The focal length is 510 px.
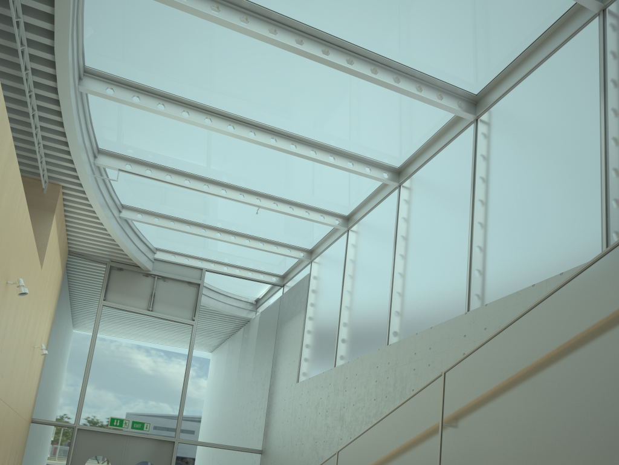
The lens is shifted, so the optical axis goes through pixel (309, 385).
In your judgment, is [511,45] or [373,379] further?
[373,379]

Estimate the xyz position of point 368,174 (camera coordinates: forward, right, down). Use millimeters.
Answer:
(7615, 874, -3135)

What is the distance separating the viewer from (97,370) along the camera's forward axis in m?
10.5

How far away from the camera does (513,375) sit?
2.79 metres

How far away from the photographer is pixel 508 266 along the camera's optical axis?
208 inches

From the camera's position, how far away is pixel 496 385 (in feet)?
9.51

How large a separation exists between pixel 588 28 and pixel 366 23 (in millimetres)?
2127

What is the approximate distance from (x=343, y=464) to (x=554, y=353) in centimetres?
226

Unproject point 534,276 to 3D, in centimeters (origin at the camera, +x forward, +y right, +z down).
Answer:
(495, 216, -106)

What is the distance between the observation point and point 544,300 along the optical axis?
2.68m

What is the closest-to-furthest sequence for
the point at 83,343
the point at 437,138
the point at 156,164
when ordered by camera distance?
the point at 437,138 < the point at 156,164 < the point at 83,343

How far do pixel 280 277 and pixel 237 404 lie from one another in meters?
3.32

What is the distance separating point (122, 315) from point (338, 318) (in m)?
4.86

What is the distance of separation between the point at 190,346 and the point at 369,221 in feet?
16.1

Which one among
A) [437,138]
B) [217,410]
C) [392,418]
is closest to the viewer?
[392,418]

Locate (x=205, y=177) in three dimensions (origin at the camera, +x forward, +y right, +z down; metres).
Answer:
(8.35, -1.69, -3.40)

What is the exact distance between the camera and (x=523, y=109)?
5520mm

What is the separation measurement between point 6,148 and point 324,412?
583 centimetres

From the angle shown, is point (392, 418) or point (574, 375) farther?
point (392, 418)

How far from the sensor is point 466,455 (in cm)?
303

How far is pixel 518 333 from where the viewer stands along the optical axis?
2.82 m

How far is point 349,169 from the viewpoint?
24.6 ft

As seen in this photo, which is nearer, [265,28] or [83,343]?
[265,28]
